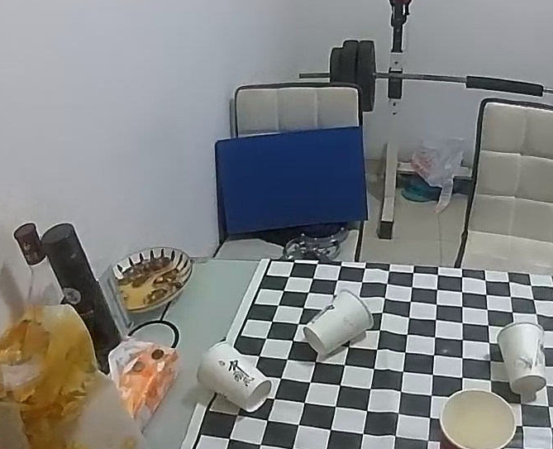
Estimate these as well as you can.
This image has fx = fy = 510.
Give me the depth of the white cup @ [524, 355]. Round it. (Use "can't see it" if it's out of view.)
64 cm.

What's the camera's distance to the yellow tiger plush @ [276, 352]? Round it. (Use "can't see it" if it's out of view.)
can't see it

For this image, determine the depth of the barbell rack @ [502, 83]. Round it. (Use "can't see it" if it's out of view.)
204 cm.

